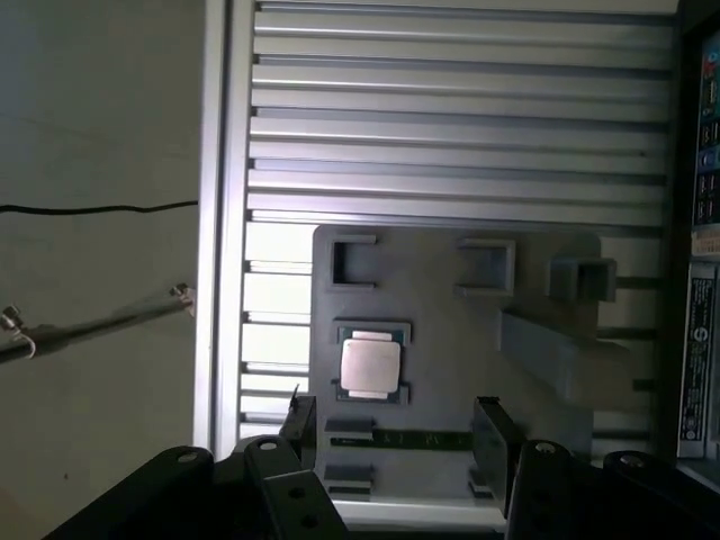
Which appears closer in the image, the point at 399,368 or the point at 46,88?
the point at 399,368

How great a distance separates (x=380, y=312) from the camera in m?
0.34

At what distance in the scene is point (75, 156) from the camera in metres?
1.18

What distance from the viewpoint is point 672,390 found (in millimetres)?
323

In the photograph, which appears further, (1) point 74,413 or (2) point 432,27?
(1) point 74,413

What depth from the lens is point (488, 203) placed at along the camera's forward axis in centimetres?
33.9

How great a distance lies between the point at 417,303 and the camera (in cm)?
33.6

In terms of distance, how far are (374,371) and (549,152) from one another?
0.694ft

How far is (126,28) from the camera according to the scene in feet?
3.82

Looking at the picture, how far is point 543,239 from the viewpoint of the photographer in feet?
1.09

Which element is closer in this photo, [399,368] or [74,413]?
[399,368]

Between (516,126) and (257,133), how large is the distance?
0.651 ft

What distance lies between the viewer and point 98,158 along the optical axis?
3.876 ft

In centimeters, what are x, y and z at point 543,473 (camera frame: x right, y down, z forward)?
(4.1, 4.4, 9.8)

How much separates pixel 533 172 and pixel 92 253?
1.21 meters

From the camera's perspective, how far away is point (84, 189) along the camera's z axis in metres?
1.19

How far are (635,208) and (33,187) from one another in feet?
4.61

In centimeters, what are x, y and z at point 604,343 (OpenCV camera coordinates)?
(11.3, 3.2, 20.6)

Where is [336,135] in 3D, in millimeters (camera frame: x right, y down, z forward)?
(-18, -107, 340)

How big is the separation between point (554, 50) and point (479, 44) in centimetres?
5.6

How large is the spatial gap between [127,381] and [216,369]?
1.01 m
